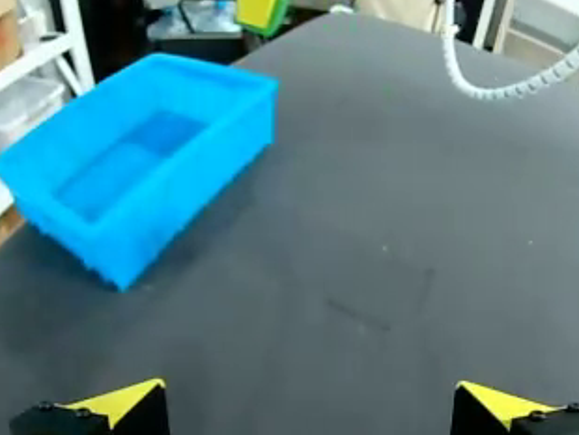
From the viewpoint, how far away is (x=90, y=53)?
1.371 metres

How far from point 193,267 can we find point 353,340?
0.131 metres

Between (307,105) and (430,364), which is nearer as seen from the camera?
(430,364)

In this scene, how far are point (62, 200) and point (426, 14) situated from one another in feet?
5.746

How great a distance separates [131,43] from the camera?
154.5 centimetres

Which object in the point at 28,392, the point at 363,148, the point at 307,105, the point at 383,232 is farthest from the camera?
the point at 307,105

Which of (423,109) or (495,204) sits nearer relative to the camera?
(495,204)

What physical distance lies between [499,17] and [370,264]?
2.592 meters

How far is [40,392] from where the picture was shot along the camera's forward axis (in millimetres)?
211

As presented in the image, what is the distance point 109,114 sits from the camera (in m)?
0.378

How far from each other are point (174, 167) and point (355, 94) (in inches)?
12.10

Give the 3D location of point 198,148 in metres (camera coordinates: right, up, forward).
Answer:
(-0.068, 0.052, 0.287)

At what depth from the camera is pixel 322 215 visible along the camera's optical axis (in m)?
0.335

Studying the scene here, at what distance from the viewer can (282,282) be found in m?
0.285

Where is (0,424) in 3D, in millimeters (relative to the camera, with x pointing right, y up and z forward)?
(-202, -137, 189)

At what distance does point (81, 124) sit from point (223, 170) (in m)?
0.161

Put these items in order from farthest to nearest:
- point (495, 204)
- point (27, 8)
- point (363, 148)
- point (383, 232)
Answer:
point (27, 8), point (363, 148), point (495, 204), point (383, 232)

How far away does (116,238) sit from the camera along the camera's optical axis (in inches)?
9.78

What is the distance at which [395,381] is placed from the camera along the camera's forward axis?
9.15 inches

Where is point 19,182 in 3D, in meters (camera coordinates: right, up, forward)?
(-0.213, 0.031, 0.258)

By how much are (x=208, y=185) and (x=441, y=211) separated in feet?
0.691

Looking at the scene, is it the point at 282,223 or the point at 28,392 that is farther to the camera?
the point at 282,223

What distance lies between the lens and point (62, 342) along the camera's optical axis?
0.240m
